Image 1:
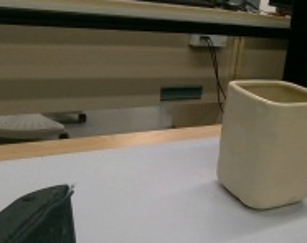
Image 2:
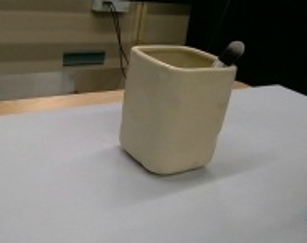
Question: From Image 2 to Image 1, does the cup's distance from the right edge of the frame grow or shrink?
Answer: shrink

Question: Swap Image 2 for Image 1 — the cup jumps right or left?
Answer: right

